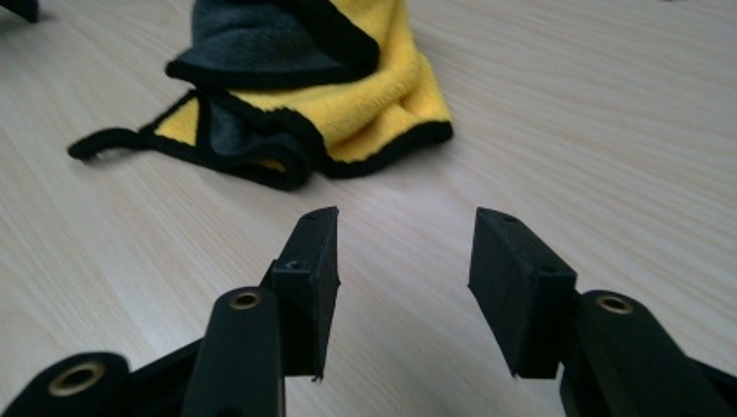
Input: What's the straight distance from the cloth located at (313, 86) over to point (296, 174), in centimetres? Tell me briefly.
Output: About 5.3 cm apart.
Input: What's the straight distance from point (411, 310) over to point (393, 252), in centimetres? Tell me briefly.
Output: About 2.8 cm apart.
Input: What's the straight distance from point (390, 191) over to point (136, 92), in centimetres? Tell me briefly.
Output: About 19.3 cm apart.
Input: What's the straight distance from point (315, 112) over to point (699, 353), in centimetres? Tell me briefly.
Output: About 18.6 cm apart.
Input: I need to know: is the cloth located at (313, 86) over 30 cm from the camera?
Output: nope
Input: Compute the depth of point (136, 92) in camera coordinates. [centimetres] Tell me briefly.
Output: Roughly 25.5 cm from the viewpoint.
